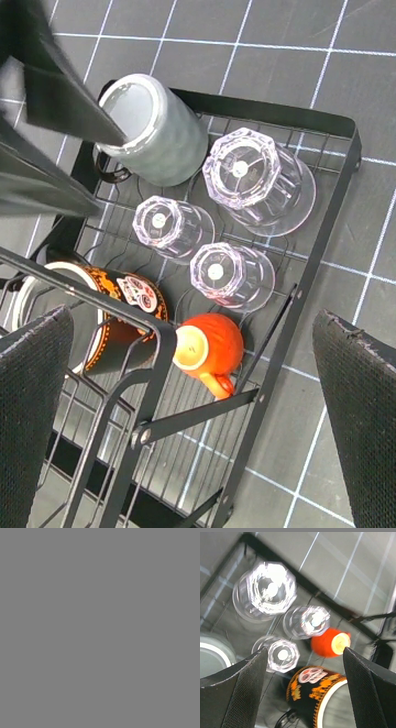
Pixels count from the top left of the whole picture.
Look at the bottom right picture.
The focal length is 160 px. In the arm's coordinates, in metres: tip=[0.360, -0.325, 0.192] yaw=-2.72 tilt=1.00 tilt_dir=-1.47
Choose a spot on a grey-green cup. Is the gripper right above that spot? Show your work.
Grey-green cup: pixel (200, 660)
Going straight down, the gripper lands at: (277, 646)
Offset right in the picture ≈ -0.090 m
Offset up in the picture ≈ -0.012 m
Picture right, in the arm's axes = (cos(yaw), sin(yaw)) = (cos(-2.72), sin(-2.72)) = (-0.912, -0.409)
Picture up, in the arm's axes = (-sin(yaw), cos(yaw)) = (0.409, -0.912)
Move = offset right × picture right + offset up × picture up = -0.090 × (-0.912, -0.409) + (-0.012) × (0.409, -0.912) = (0.077, 0.048) m
New position = tip + move = (0.360, -0.325) + (0.077, 0.048) = (0.437, -0.277) m
Length of the move = √(0.077² + 0.048²) = 0.091 m
Lined up (within 0.02 m)? 0.091 ≥ 0.02, so no
